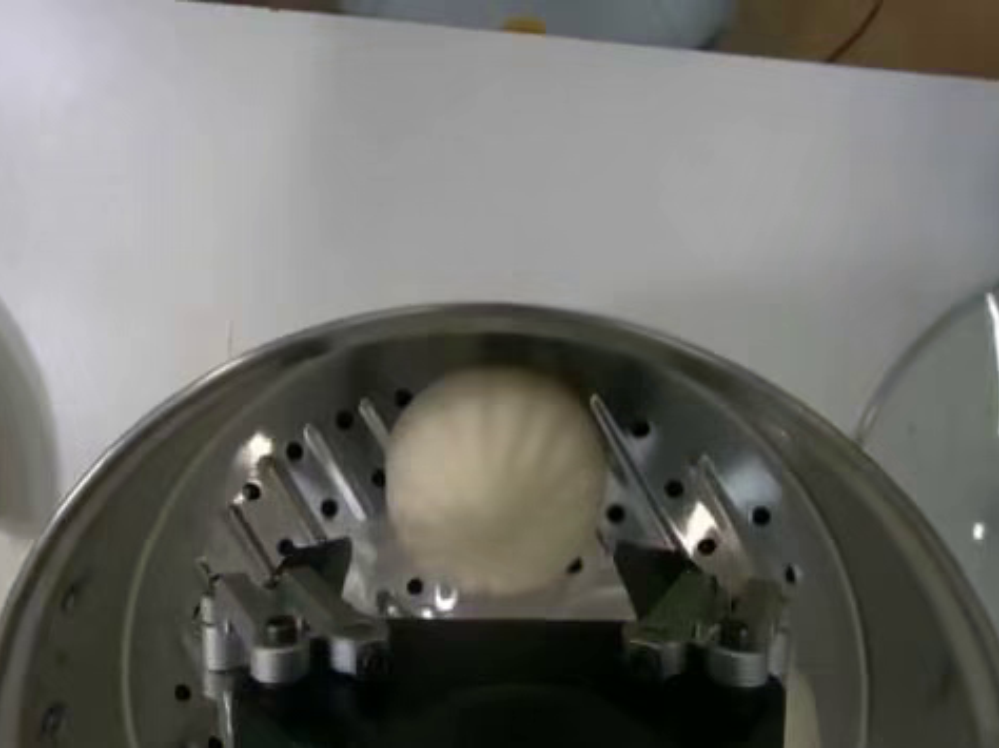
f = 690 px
Operator: How far should the jaws open to grab the baozi located at <494, 483>?
Robot: 7.2 centimetres
